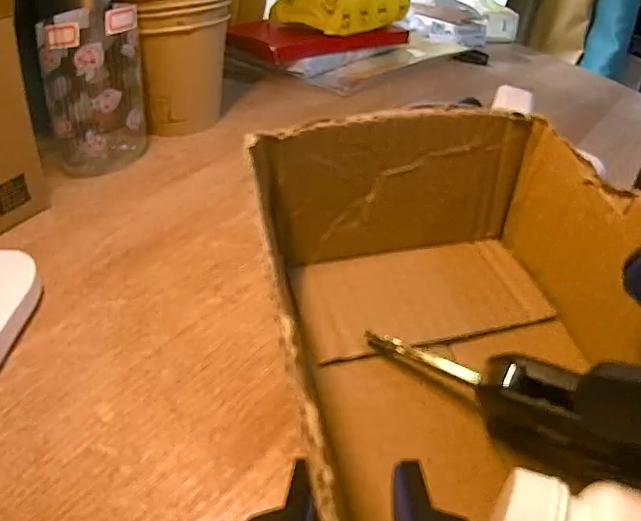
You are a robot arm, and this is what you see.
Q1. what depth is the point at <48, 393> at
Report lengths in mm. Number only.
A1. 157

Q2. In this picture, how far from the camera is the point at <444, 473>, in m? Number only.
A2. 0.135

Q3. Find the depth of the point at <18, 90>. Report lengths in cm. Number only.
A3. 21.5

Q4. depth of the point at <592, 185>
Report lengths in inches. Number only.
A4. 6.4

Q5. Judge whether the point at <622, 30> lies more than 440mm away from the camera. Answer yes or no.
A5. yes

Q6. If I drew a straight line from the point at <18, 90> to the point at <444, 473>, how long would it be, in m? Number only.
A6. 0.269

